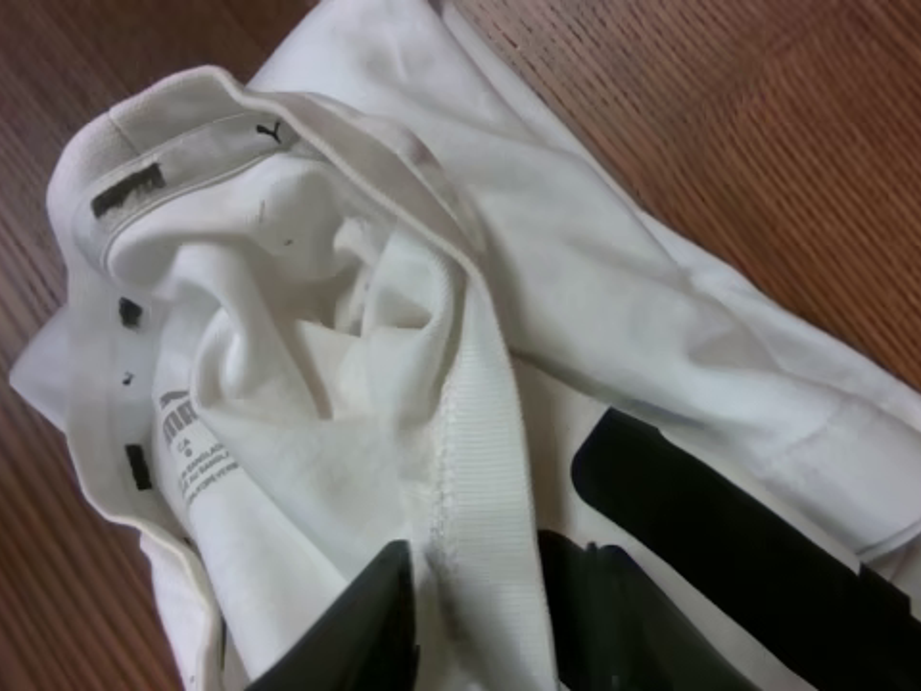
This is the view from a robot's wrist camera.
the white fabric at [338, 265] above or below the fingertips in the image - above
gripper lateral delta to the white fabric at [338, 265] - left 34 mm
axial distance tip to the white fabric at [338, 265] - 45 mm
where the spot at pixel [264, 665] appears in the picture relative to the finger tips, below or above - below
